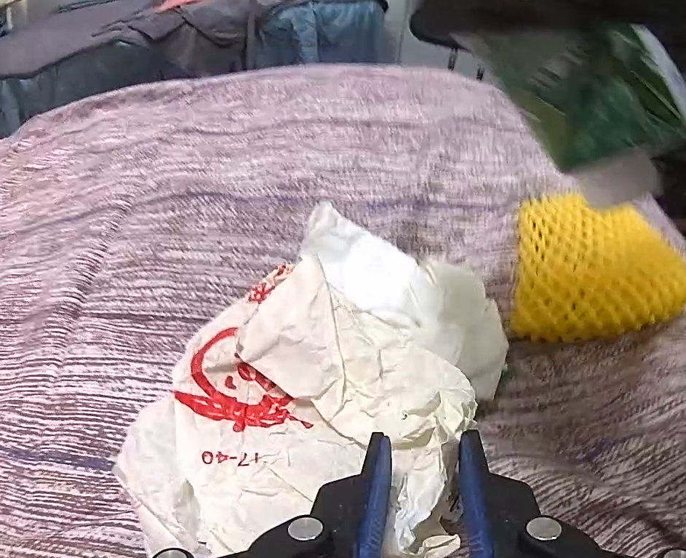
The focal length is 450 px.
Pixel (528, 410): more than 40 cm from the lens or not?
no
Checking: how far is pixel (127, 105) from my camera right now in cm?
38 cm
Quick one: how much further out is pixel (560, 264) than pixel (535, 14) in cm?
11 cm
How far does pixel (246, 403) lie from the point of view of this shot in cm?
13 cm
